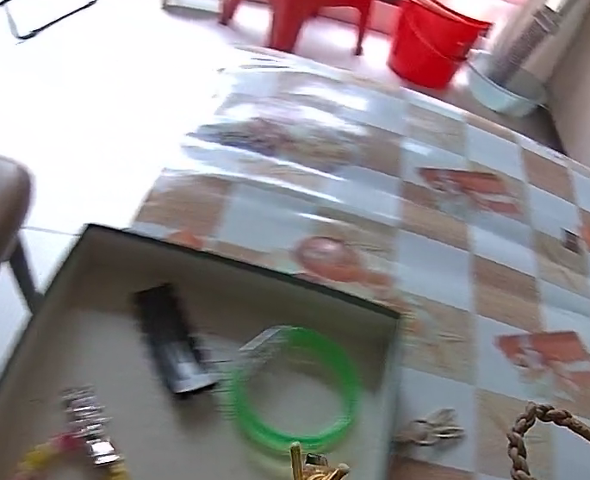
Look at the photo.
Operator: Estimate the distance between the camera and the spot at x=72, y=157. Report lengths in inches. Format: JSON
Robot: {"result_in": 49}
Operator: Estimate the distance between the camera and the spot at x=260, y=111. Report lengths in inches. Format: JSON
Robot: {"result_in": 19}
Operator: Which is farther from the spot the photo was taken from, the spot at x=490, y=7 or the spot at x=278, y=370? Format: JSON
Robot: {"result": "spot at x=490, y=7"}
